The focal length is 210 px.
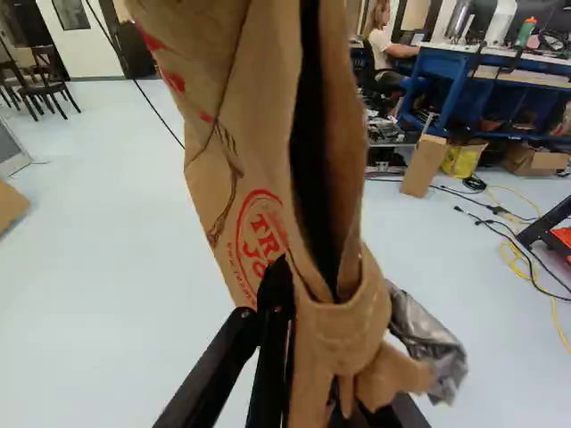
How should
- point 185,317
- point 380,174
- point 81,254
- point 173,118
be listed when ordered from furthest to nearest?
point 173,118 → point 380,174 → point 81,254 → point 185,317

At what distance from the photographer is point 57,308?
3.088ft

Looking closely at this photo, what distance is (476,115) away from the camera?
177.5 centimetres

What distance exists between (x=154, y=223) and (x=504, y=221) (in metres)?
2.56

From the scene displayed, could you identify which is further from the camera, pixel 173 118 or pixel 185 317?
pixel 173 118

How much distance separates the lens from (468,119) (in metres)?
1.83

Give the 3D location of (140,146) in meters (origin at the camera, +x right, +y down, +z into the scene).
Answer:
(-1.566, -0.781, 2.165)

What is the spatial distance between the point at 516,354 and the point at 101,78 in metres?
7.04

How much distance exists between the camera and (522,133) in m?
1.98

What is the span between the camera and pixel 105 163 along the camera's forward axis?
1.91m

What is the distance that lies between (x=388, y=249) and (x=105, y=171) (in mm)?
2348

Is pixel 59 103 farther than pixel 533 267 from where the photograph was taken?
Yes

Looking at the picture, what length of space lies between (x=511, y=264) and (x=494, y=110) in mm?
1571

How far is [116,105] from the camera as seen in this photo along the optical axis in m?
3.15

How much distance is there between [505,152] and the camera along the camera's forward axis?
2368 millimetres

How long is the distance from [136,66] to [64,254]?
5.03 meters

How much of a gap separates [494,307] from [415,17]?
5.08 m

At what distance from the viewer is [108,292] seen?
1.01 meters

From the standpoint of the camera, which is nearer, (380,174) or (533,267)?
(533,267)

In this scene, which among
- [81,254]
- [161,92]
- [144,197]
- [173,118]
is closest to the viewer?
[81,254]

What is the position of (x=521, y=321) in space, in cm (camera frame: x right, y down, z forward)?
(112.7, 48.8, 101.4)

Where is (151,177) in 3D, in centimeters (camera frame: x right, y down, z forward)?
(-117.8, -37.2, 175.7)

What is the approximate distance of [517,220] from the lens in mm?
1641
